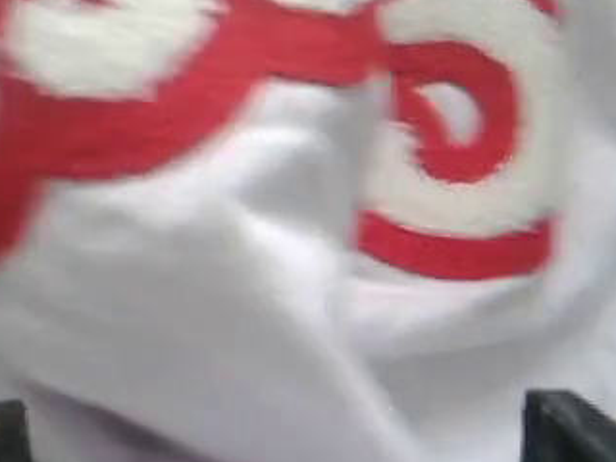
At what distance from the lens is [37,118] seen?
0.165 m

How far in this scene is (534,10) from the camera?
0.281m

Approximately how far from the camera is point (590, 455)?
0.324 ft

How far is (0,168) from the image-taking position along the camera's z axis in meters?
0.165

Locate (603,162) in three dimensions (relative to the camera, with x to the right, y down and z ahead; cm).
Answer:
(8.9, -2.1, 29.2)

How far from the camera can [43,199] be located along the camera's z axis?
16.6cm

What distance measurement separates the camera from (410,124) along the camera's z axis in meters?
0.261

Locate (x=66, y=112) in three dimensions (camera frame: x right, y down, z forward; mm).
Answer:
(-43, -21, 166)

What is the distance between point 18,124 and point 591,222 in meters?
0.181

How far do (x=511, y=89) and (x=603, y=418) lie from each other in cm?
17.6

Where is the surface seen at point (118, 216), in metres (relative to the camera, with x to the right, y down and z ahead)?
(-0.033, -0.003, 0.166)

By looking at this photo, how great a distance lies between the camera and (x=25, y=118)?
0.541ft

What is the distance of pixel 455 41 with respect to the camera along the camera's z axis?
269mm

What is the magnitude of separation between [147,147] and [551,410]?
0.295ft

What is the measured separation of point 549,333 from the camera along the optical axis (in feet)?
0.889
